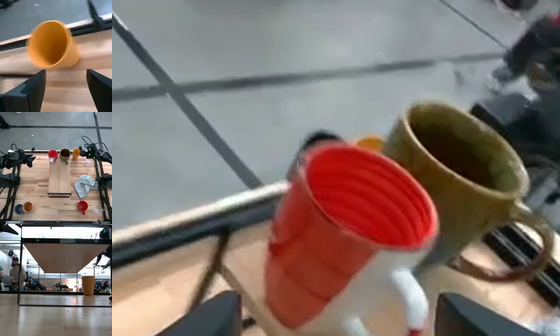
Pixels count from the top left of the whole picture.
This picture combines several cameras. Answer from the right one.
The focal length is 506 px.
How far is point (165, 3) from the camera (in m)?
2.766
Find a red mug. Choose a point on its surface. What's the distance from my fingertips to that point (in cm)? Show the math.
Where the fingertips would meet: pixel (348, 318), depth: about 11.0 cm
Red mug: pixel (347, 242), depth: about 25.5 cm
Ahead = object depth - fingertip depth = 25.5 - 11.0 = 14.5 cm
Right of the fingertips: about 1.3 cm
Down from the fingertips: about -1.3 cm
Distance = sqrt(ahead^2 + right^2 + down^2) = sqrt(14.5^2 + 1.3^2 + (-1.3)^2) = 14.6 cm
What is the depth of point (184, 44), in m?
2.551
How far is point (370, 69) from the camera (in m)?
3.203
